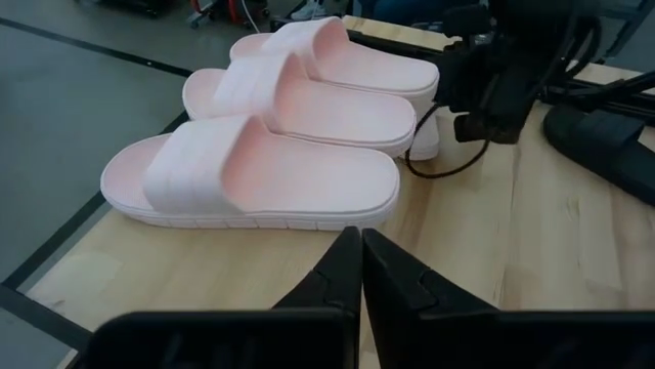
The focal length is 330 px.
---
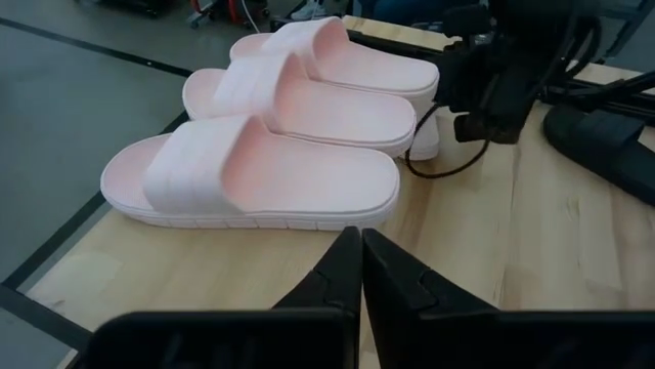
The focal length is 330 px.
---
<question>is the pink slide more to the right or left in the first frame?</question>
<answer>Left</answer>
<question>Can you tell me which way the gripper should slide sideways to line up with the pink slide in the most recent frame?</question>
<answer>Left</answer>
